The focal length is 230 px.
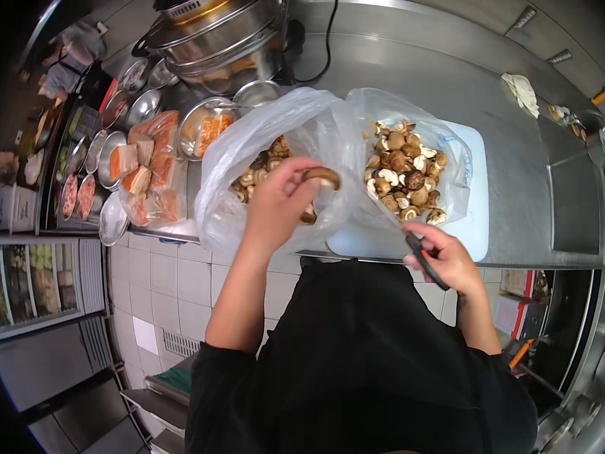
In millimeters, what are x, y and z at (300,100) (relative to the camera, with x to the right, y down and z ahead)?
(-6, -178, 294)

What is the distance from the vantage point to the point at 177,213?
51.3cm

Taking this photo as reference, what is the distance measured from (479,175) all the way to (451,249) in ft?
1.006

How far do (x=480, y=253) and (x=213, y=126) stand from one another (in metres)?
0.707

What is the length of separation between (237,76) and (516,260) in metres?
0.890

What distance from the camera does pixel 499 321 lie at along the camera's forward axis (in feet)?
3.676

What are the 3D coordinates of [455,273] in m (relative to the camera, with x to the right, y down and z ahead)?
(0.215, 0.067, 0.272)

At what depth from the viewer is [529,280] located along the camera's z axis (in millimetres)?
893

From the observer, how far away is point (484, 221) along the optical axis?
0.431m

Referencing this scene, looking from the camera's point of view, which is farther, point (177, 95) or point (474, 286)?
point (177, 95)

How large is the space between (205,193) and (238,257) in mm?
101

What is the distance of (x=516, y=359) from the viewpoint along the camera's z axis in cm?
90.1

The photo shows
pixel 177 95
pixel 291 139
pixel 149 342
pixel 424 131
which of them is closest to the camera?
pixel 291 139

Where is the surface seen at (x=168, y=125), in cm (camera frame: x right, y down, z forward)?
(-34.9, -25.4, 47.9)

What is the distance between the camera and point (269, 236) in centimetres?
27.6

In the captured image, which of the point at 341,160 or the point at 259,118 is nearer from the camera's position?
the point at 259,118

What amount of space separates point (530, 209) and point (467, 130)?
1.061ft

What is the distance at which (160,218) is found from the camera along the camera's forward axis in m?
0.481

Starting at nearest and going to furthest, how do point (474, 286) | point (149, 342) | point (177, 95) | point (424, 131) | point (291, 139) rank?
point (474, 286)
point (291, 139)
point (424, 131)
point (177, 95)
point (149, 342)

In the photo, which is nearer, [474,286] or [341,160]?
[474,286]

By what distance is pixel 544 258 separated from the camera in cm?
41.2

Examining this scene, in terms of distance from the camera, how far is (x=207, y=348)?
312mm

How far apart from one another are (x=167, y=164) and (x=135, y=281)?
5.876 feet
